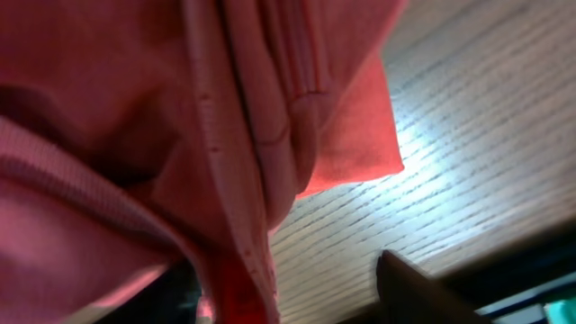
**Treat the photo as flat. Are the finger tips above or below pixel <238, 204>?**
below

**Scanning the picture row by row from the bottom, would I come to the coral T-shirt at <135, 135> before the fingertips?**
no

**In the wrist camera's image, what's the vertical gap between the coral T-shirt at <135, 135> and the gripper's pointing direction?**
up 4.1 cm

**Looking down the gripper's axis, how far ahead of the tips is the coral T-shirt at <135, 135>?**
1.2 cm

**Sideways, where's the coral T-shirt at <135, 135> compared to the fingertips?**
left 4.6 cm

